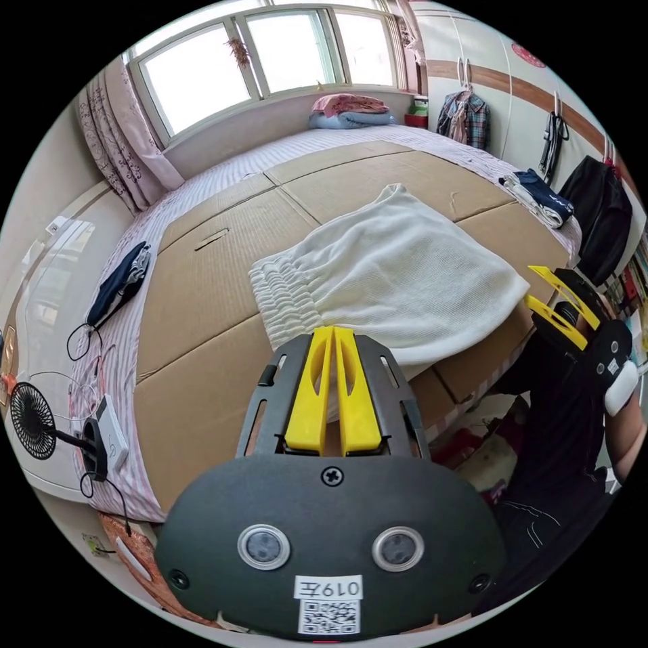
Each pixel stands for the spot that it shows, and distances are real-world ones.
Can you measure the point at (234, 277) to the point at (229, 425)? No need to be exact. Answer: 13 in
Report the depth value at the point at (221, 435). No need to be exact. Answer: 10 in
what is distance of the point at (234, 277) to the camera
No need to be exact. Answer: 17 in
